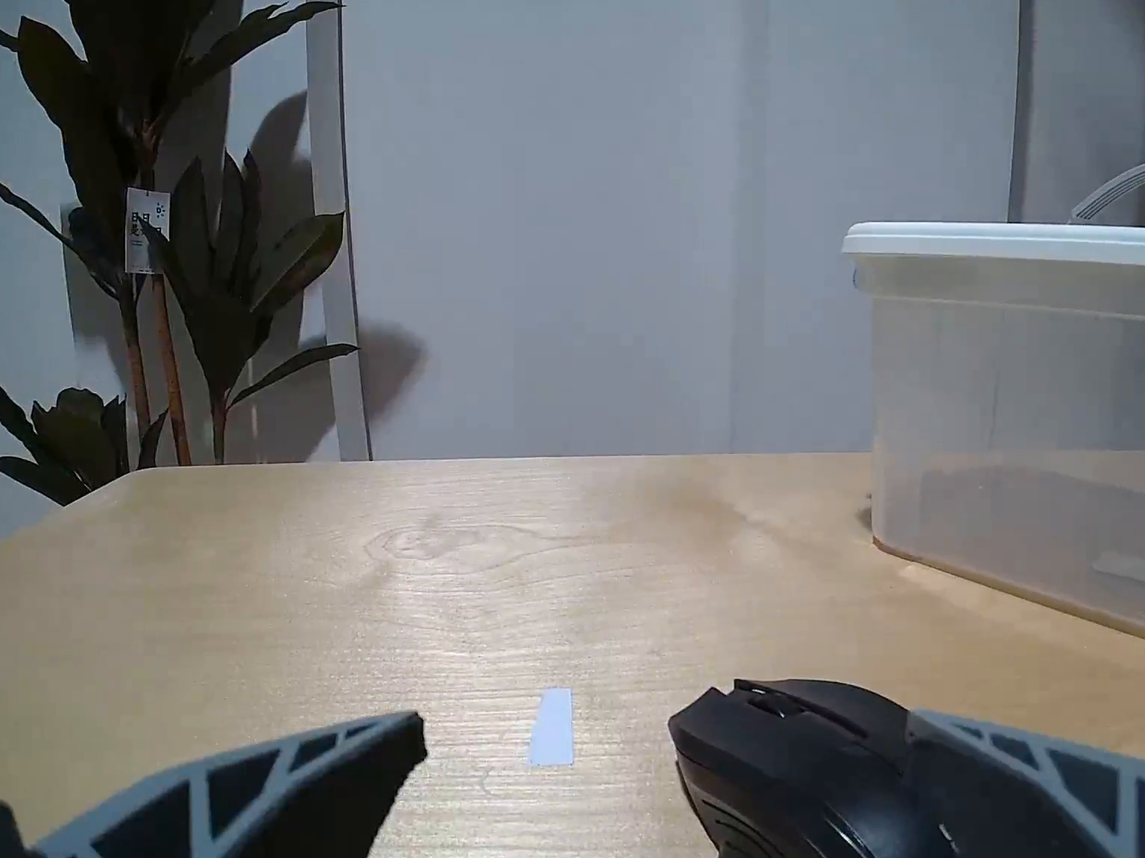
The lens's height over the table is 150 millimetres.
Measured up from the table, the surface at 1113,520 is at 52 millimetres.
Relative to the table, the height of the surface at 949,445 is 70 millimetres.
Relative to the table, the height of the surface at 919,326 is 124 millimetres.
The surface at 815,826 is 32 millimetres above the table.
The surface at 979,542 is 24 millimetres above the table.
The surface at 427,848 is 0 millimetres above the table.
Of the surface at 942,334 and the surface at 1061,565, the surface at 1061,565 is lower.
